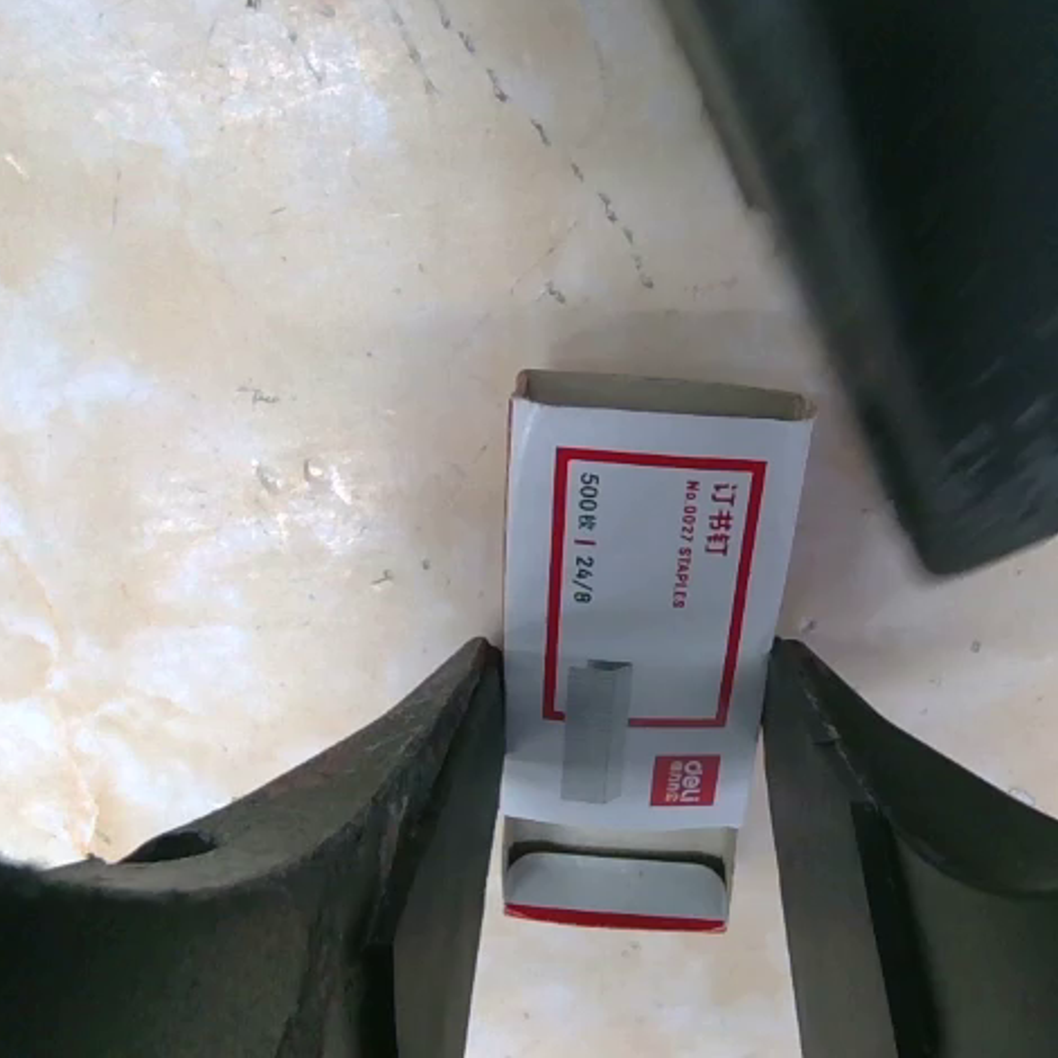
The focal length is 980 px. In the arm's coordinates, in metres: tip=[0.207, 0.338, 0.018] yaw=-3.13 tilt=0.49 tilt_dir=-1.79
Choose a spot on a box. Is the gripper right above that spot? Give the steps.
Box: pixel (656, 462)
Going straight down, the gripper lands at: (641, 658)
Offset right in the image: about 0.000 m
Offset up in the image: about 0.036 m
Image right, in the arm's axes = (cos(yaw), sin(yaw)) = (cos(-3.13), sin(-3.13)) = (-1.000, -0.012)
Image up, in the arm's axes = (-sin(yaw), cos(yaw)) = (0.012, -1.000)
Move = offset right * image right + offset up * image up = 0.000 * (-1.000, -0.012) + 0.036 * (0.012, -1.000) = (0.000, -0.036) m
New position = tip + move = (0.207, 0.338) + (0.000, -0.036) = (0.207, 0.302) m
Distance to move = sqrt(0.000^2 + (-0.036)^2) = 0.036 m
Lined up (within 0.02 m)? 0.036 >= 0.02, so no
